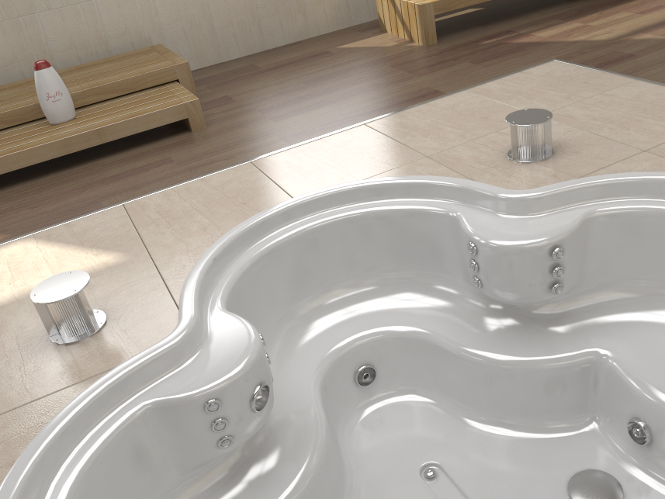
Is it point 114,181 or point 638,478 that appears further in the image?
point 114,181

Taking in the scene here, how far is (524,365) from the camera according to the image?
200cm

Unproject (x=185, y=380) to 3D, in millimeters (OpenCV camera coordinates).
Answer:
(-347, 311, 1643)

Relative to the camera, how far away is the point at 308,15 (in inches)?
170

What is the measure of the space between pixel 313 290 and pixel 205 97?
1674 millimetres

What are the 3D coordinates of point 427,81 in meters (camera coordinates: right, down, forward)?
(0.44, -0.78, 3.18)

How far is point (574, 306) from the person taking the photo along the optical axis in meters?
2.10

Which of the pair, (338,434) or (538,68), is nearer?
(338,434)

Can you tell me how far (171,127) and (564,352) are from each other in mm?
2082

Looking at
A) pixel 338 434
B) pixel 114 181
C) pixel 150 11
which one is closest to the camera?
pixel 338 434

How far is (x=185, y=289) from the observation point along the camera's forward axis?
1.88m

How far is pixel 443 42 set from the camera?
3725 mm

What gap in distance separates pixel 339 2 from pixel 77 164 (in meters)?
2.14

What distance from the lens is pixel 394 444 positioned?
214cm

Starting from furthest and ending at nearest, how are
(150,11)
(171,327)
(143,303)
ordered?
1. (150,11)
2. (143,303)
3. (171,327)

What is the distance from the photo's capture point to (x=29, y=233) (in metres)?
2.44

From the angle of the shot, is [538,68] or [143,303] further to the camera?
[538,68]

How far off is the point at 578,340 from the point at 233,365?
40.9 inches

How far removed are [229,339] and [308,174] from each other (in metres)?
0.89

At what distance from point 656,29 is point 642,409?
218 cm

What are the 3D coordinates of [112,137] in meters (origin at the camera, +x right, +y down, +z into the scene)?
(-0.94, -0.48, 2.98)

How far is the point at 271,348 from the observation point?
2.19 metres

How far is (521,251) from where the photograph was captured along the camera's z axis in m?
1.91
